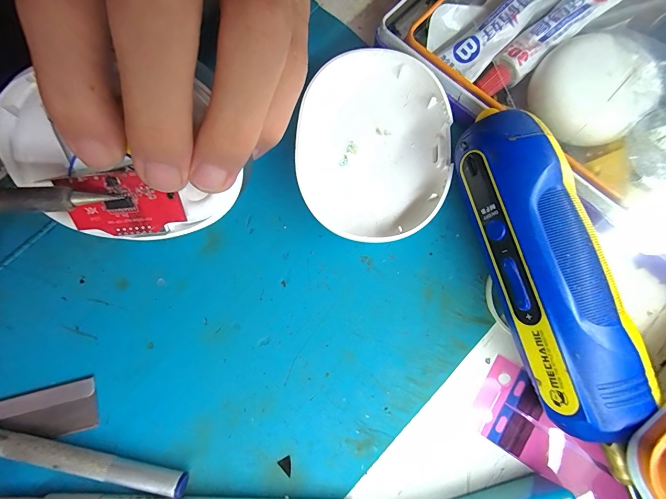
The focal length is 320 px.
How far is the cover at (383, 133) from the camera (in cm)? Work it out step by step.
Opposite edges: (373, 48), (373, 243)
Real size ≈ 8.6 cm
Size in pixels = 243 - 48 = 195 px
Depth = focal length · real size / size in pixels = 320 · 8.6 / 195 = 14.1 cm
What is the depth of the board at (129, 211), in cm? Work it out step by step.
Opposite edges: (68, 215), (179, 196)
Real size ≈ 4.1 cm
Size in pixels = √((179 - 68)² + (215 - 196)²) = 113 px
Depth = focal length · real size / size in pixels = 320 · 4.1 / 113 = 11.6 cm
